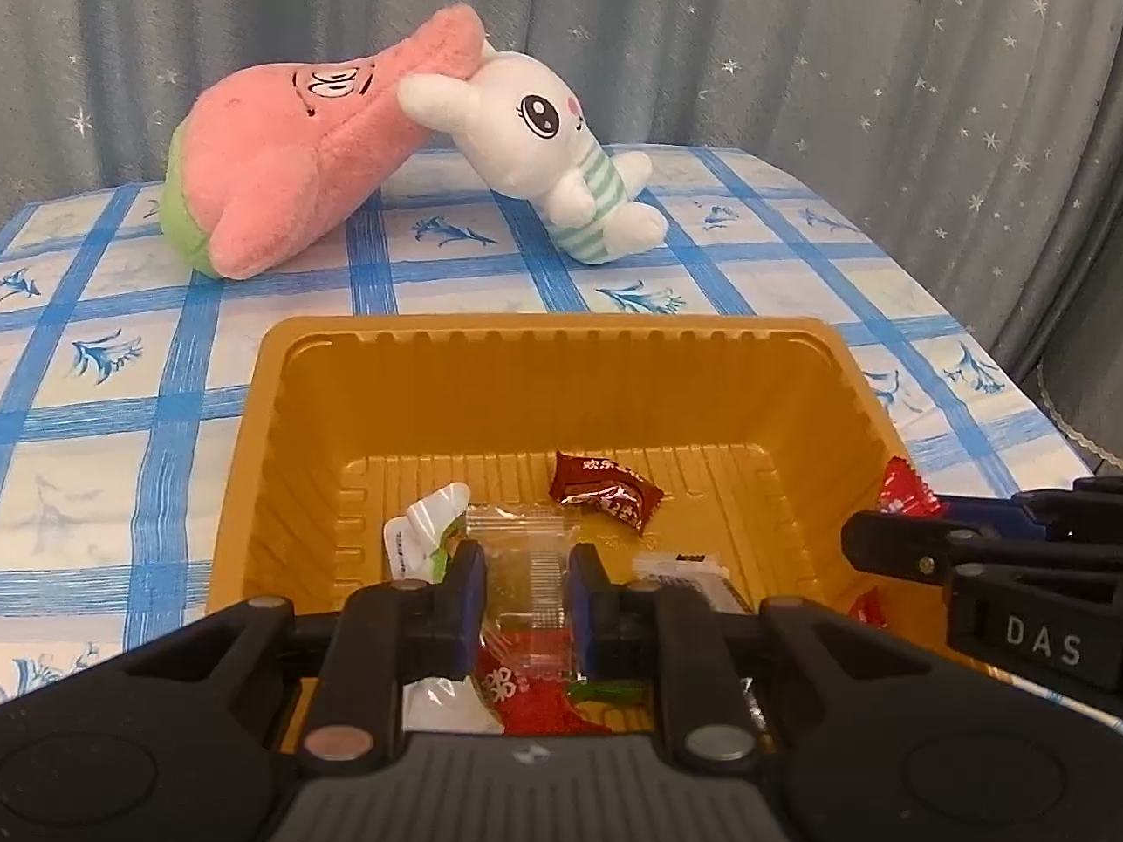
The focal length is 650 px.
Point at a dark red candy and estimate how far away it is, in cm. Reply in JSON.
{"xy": [606, 492], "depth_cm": 28.5}
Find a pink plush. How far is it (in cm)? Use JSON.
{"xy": [303, 143], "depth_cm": 35.6}
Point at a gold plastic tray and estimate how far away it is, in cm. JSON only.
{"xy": [550, 368], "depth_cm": 29.2}
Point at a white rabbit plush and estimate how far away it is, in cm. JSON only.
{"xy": [557, 143], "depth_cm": 37.7}
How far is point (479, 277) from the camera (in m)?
0.43
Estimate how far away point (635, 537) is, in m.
0.29
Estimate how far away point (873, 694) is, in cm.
6.3
